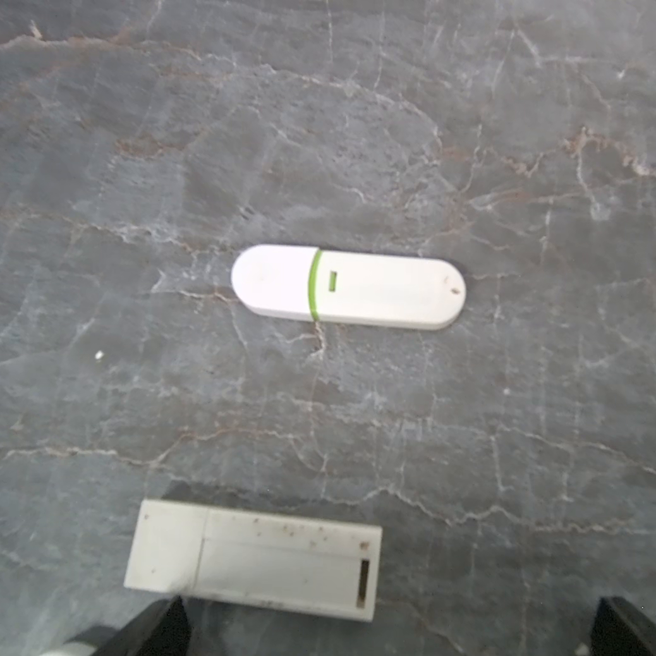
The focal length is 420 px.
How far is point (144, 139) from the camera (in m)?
0.13
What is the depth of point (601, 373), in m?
0.11
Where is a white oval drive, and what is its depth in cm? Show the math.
Pixel: (300, 282)
Edge pixels: (231, 277), (465, 295)
Apparent size = sqrt((465 - 231)**2 + (295 - 277)**2) = 235 px
Real size ~ 6.0 cm
Depth = focal length * real size / apparent size = 420 * 6.0 / 235 = 10.7 cm
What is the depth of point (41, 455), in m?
0.11
